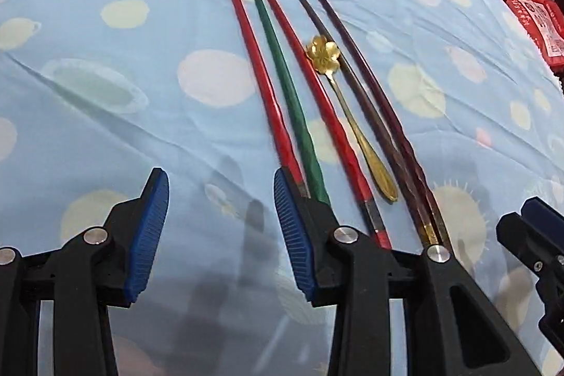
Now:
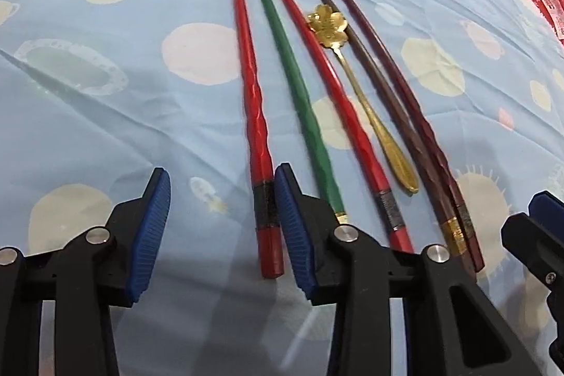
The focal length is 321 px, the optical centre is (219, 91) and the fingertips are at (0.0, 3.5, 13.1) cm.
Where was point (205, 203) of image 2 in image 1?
[218, 207]
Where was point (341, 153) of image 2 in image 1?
[331, 167]
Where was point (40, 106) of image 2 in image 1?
[68, 121]
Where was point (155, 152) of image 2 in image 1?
[175, 164]
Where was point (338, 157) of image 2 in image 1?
[328, 170]
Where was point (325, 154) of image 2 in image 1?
[317, 167]
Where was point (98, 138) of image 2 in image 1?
[123, 151]
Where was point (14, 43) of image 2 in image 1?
[39, 61]
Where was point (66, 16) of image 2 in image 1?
[88, 38]
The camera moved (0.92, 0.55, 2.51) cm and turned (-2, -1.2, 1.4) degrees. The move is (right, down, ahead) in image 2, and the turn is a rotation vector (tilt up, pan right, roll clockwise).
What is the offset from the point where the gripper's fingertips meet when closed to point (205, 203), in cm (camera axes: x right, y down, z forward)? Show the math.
Same point in image 1: (218, 207)
Lens distortion: small
Corrected for the turn = (218, 207) rotated by (2, 1.2, -1.4) degrees = (227, 194)
Disparity in x = 227 - 205 = 22 px
Pixels from centre = 227 - 219 = 8 px
Depth = (focal length * move right - pixels from centre * move ahead) / disparity = (321 * 0.92 - 8 * 2.51) / 22 = (295.32 - 20.08) / 22 = 275.24 / 22 = 12.5 cm
Right of the camera: about -0.6 cm
Down from the camera: about 4.6 cm
From the fingertips = (right, down, depth) - fingertips = (-0.6, 4.6, 12.5) - (0.0, 3.5, 13.1) = (-0.6, 1.1, -0.6) cm
Is that point where the fingertips would close? yes
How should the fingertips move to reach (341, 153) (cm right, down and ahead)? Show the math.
Same point in image 1: (331, 167)
Lens distortion: small
Corrected for the turn = (331, 167) rotated by (2, 1.2, -1.4) degrees = (339, 153)
Disparity in x = 339 - 341 = -2 px, too small to triangulate
Depth by eye: about 14.3 cm
Right of the camera: about 5.8 cm
Down from the camera: about 3.0 cm
From the fingertips = (right, down, depth) - fingertips = (5.8, 3.0, 14.3) - (0.0, 3.5, 13.1) = (5.8, -0.5, 1.2) cm
Is that point where the fingertips would close? no
